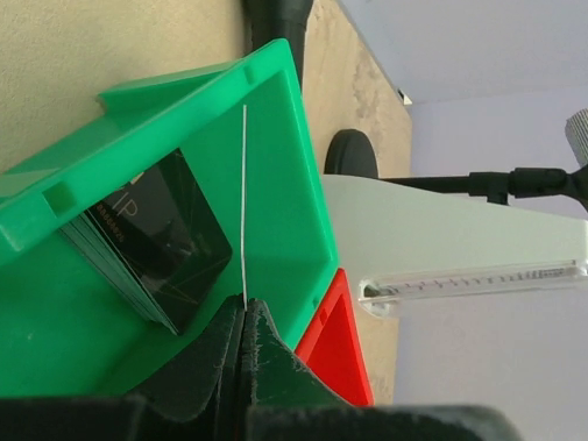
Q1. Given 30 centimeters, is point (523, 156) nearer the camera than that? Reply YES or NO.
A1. NO.

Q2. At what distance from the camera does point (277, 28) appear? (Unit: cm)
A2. Approximately 28.3 centimeters.

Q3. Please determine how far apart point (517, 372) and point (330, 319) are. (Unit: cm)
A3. Approximately 46.2 centimeters.

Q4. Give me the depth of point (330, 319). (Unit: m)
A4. Approximately 0.260 meters.

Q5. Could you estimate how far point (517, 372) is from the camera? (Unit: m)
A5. Approximately 0.603 meters.

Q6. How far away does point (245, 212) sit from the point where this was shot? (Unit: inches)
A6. Approximately 9.3 inches.

